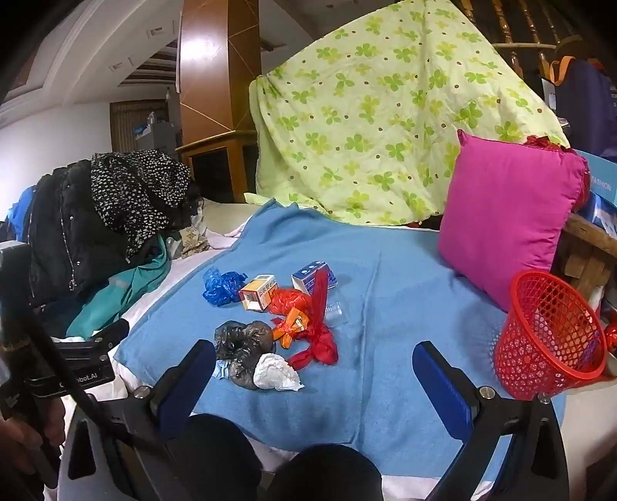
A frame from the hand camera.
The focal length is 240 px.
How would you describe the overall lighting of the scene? Bright and fairly even
Measure the straight-line distance from pixel (483,338) to the blue blanket seen at (386,293). Measure in inches. Approximately 9.2 in
dist pixel (348,311) to pixel (385,409) in inches? Approximately 8.4 in
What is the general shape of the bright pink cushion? Roughly square
From the camera, how far is the blue blanket seen at (386,293) in inches? Approximately 19.4 in
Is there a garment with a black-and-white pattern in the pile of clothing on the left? Yes, a black-and-white patterned garment lies on top of the pile.
